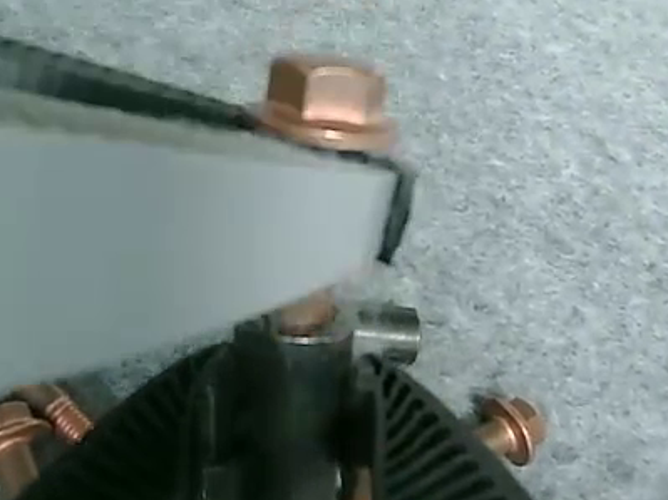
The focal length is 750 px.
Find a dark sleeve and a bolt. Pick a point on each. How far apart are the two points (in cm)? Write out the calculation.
Dark sleeve: pixel (280, 433), depth: about 11.8 cm
Bolt: pixel (325, 102), depth: about 9.4 cm
Difference in the image plane: about 4.9 cm
Depth difference = 11.8 - 9.4 = 2.4 cm
Distance = sqrt(difference in the image plane^2 + depth difference^2) = sqrt(4.9^2 + 2.4^2) = 5.5 cm
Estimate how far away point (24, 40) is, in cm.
29.6
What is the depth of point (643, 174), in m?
0.314
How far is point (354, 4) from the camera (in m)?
0.356
